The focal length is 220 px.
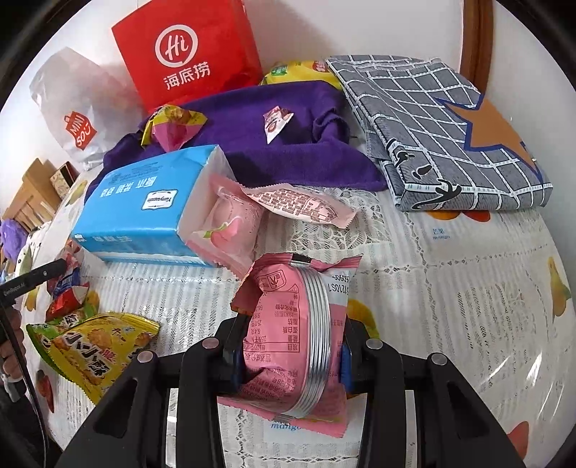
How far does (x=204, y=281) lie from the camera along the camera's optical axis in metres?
0.155

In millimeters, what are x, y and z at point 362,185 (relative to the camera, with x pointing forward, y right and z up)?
(180, 60, 51)

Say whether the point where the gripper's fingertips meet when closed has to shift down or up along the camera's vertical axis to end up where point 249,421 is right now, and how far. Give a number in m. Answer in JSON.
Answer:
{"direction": "down", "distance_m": 0.065}

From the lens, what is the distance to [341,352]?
0.257 ft

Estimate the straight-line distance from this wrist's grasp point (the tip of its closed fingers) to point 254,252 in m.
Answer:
0.054

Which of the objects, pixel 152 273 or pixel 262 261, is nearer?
pixel 262 261

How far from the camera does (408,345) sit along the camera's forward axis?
0.113 metres

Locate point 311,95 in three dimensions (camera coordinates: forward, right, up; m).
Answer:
(0.271, 0.028, 0.218)

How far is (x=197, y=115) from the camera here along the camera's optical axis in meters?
0.284

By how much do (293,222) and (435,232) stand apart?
0.116 meters

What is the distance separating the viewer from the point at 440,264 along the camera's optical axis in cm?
13.7

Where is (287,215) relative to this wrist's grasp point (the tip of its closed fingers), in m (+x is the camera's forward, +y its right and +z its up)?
(0.014, -0.004, 0.056)

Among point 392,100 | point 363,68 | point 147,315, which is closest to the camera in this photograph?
point 147,315

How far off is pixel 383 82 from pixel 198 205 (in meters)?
0.329

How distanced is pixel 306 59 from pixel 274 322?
0.478 metres

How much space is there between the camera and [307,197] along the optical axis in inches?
5.56

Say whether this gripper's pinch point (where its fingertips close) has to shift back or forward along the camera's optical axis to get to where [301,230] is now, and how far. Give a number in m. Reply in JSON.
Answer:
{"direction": "forward", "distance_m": 0.039}

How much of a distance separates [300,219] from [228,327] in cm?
7.9

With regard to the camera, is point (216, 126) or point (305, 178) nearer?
point (305, 178)

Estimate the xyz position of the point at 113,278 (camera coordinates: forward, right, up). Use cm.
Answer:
(16.8, -18.0, -3.4)

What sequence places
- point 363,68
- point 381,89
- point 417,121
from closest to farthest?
point 417,121 < point 381,89 < point 363,68

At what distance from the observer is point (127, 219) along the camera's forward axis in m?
0.123

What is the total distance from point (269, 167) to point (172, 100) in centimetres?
31.1

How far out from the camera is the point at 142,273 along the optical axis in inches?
6.55

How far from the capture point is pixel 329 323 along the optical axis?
78 mm

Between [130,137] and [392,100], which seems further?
[130,137]

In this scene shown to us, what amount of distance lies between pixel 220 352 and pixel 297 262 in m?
0.051
